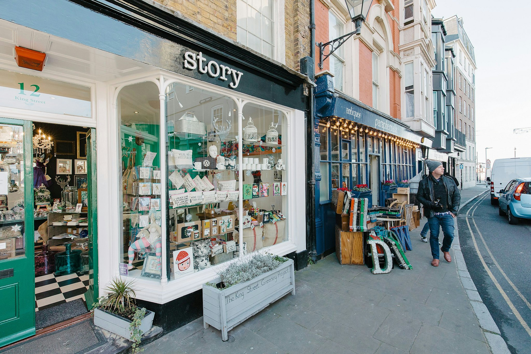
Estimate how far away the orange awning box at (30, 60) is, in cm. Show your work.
Endpoints: (15, 55), (44, 62)
Real size ≈ 29.7 cm
Size in the image = √((44 - 15)² + (62 - 55)²) = 30 px
Focal length ≈ 260 px
Depth = focal length × real size / size in the image = 260 × 29.7 / 30 = 257.4 cm
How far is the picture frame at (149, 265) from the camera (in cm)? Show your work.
Endpoints: (151, 253), (151, 277)
Real size ≈ 32.0 cm
Size in the image = 277 - 253 = 24 px
Depth = focal length × real size / size in the image = 260 × 32.0 / 24 = 346.7 cm
